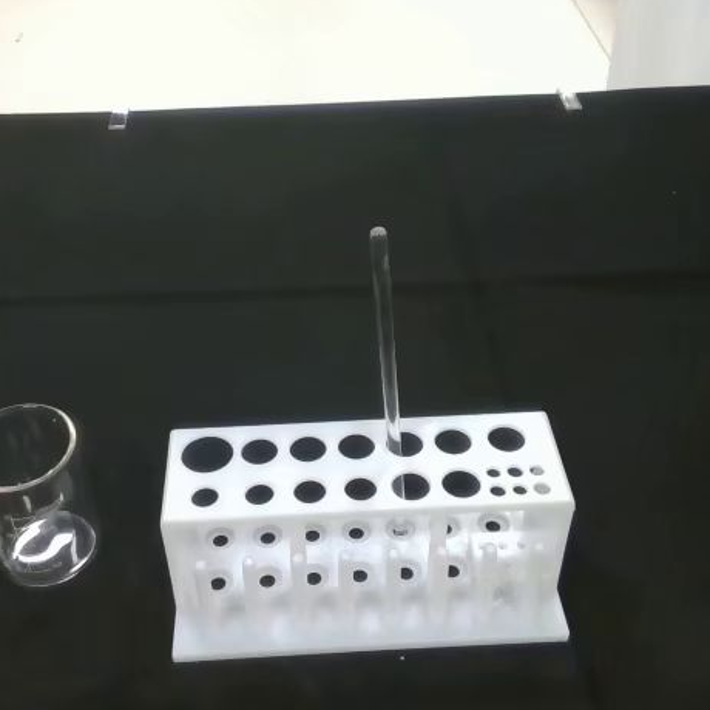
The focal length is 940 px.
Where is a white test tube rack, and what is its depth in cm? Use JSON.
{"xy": [363, 544], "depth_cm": 55.0}
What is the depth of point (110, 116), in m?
1.051
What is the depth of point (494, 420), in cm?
56.6
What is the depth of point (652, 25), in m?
1.629
